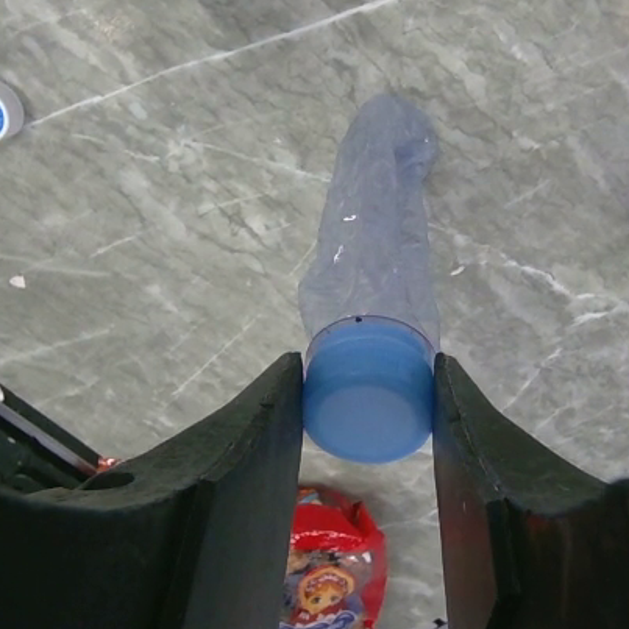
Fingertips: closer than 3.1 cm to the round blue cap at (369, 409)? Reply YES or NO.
YES
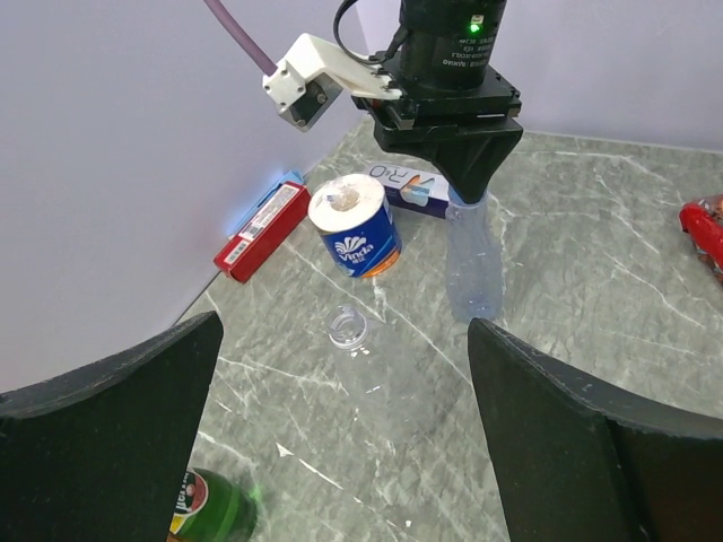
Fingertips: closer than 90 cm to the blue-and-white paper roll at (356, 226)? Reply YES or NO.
YES
